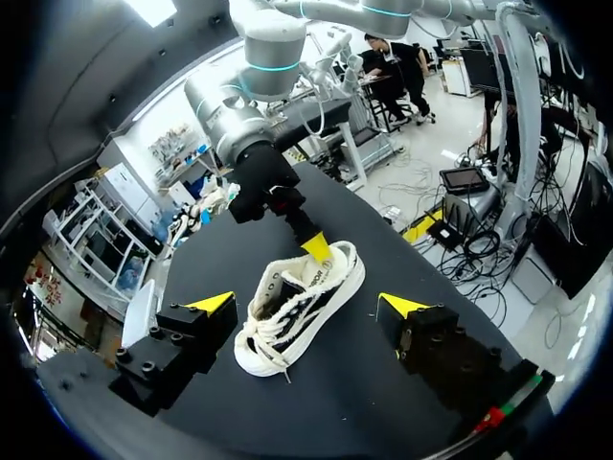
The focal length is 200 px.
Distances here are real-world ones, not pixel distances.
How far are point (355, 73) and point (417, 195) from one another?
1.141 meters

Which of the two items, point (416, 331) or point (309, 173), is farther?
point (309, 173)

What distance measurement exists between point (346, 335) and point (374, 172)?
5.728ft

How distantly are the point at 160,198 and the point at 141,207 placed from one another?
585 millimetres

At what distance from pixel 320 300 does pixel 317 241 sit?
3.19 inches

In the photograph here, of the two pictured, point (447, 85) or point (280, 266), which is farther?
point (447, 85)

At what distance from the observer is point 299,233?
0.270m

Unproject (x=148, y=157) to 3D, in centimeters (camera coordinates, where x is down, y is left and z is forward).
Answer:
(-160.4, 378.5, 350.6)

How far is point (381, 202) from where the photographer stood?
148.4 cm

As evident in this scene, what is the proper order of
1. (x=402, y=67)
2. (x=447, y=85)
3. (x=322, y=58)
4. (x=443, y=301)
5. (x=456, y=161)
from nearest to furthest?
(x=443, y=301) < (x=322, y=58) < (x=456, y=161) < (x=402, y=67) < (x=447, y=85)

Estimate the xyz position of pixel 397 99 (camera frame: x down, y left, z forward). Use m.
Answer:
(-1.759, -1.249, 2.228)

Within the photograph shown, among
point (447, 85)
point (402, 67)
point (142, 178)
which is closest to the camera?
point (402, 67)

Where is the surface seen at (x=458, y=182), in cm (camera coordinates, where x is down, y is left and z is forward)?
(-21.9, -77.1, 81.8)

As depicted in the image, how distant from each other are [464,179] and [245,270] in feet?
3.536

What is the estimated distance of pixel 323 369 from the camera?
0.236 metres

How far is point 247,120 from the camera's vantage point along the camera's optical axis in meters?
0.258

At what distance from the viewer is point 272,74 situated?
23.8 cm

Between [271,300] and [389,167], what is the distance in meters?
1.795

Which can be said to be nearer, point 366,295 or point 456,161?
point 366,295

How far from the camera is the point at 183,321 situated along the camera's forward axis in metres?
0.066

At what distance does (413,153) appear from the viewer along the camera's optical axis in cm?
172.2

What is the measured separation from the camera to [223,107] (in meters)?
0.251

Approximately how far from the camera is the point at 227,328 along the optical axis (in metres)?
0.103
